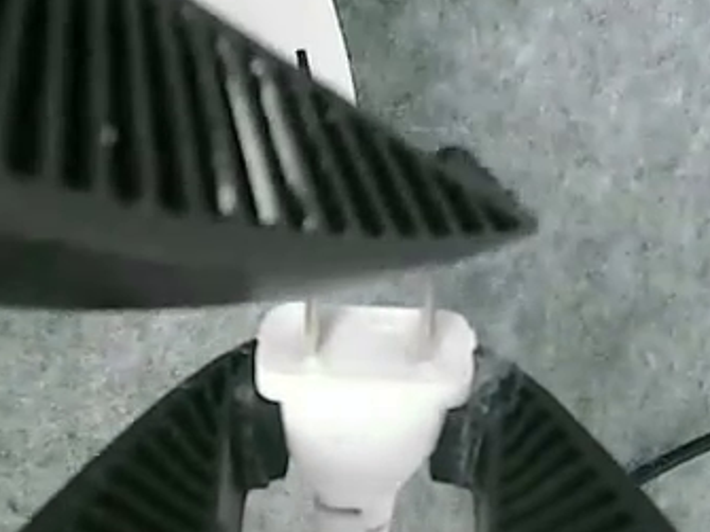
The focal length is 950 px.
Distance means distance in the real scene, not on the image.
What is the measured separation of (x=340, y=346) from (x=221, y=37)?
5.3cm

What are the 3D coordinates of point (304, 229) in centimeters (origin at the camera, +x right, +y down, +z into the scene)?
(-0.4, -0.3, 6.9)

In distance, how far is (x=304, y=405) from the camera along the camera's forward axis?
4.44 inches

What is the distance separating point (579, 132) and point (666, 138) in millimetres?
22

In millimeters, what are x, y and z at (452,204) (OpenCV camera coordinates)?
(9, -5, 84)

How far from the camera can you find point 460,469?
11.5cm

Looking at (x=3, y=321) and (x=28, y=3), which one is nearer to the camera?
(x=28, y=3)

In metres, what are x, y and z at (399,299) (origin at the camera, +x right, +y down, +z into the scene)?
(0.010, 0.008, 0.215)

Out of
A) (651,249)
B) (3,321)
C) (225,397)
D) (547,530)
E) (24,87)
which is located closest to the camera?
(24,87)

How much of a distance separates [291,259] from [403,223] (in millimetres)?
13

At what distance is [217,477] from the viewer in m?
0.104

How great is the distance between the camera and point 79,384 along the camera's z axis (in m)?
0.207

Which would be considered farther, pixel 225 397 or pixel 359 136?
pixel 225 397

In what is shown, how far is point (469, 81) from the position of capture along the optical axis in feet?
0.663

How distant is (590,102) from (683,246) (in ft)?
0.148

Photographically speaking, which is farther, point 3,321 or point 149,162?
point 3,321

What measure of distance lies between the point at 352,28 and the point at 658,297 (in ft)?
0.329

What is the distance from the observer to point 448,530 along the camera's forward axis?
9.40 inches

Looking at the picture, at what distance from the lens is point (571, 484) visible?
0.098 m

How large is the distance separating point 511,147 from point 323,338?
4.24 inches

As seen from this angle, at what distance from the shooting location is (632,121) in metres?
0.213

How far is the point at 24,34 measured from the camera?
0.058 meters

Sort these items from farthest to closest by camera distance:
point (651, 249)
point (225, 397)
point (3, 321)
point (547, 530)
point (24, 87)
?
point (651, 249)
point (3, 321)
point (225, 397)
point (547, 530)
point (24, 87)
